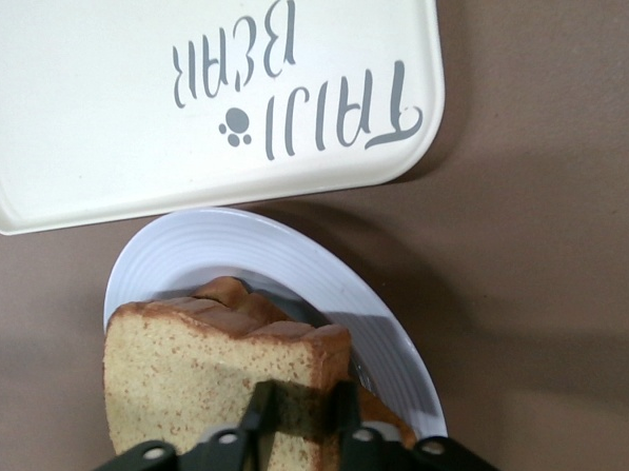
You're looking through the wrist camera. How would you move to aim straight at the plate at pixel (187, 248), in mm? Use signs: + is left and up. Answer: [64, 57]
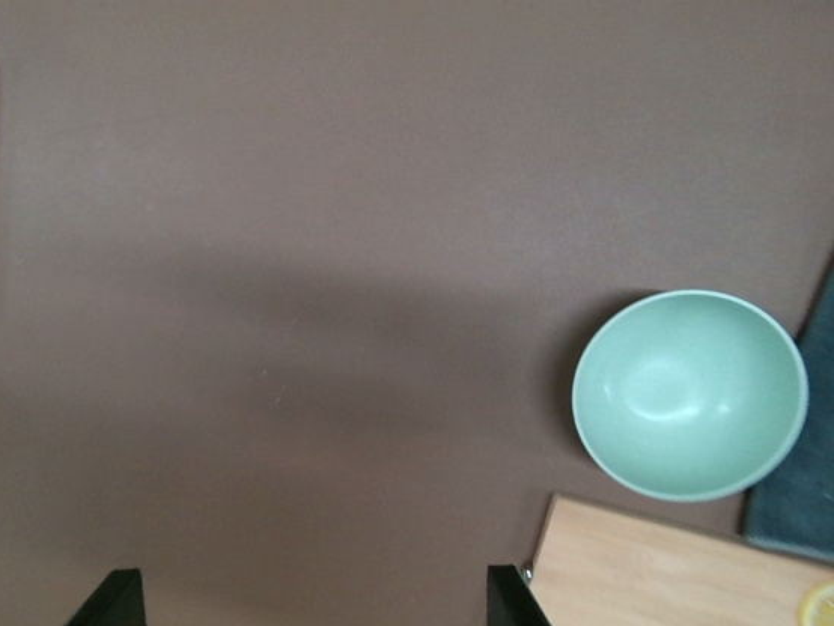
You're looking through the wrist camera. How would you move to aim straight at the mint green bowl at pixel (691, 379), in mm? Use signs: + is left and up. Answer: [-242, 22]
